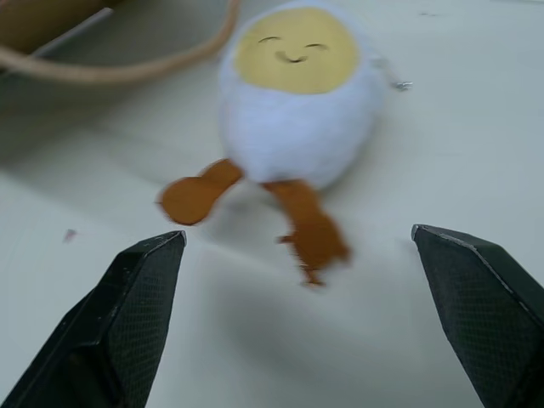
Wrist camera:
Camera-wise, the spot at pixel (121, 291) or the egg plush at (293, 94), which is closer? spot at pixel (121, 291)
Camera-wise, the spot at pixel (257, 31) or the spot at pixel (137, 393), which is closer? spot at pixel (137, 393)
Camera-wise, the spot at pixel (302, 53) or the spot at pixel (158, 303), which is closer? spot at pixel (158, 303)
What's the z-distance of the spot at pixel (281, 110) from the camera, in centimetres? 11.9
What distance separates the spot at pixel (312, 297) from the camera, in centimetres? 11.3
Please determine how far apart the egg plush at (293, 94) and the spot at pixel (257, 31) are. I need it in centimetres. 3.9
